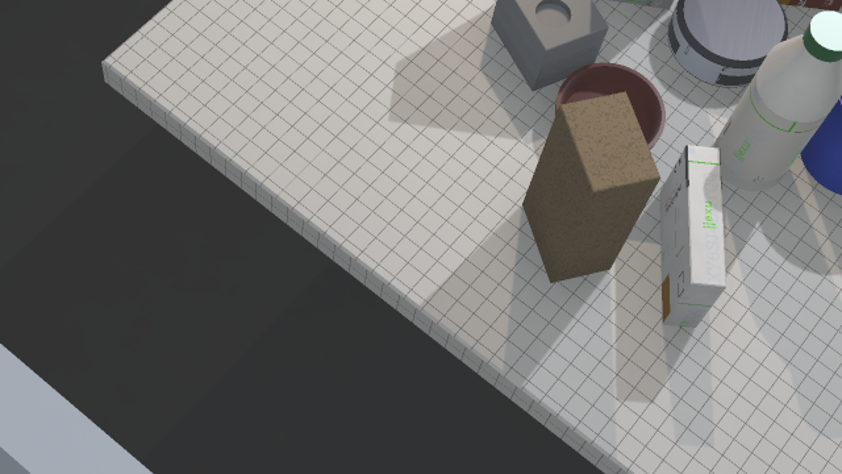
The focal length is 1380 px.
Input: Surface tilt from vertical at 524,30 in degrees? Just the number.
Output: 1
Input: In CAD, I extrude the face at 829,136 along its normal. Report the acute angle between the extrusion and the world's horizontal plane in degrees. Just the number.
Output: 3
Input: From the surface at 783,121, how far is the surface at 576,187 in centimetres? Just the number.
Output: 16
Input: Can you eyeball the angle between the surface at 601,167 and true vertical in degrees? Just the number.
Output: 90
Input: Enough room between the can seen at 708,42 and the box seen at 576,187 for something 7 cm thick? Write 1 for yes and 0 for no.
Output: 1
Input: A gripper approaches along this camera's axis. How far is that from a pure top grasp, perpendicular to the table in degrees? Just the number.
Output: 27
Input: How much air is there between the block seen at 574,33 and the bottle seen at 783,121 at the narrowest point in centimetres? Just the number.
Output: 11
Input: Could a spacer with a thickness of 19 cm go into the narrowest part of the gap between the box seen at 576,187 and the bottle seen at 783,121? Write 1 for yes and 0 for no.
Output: 0
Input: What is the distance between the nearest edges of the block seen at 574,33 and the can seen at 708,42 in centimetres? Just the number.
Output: 6
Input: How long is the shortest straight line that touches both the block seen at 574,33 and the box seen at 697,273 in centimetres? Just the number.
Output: 11
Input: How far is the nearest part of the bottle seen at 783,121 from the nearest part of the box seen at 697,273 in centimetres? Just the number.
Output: 3
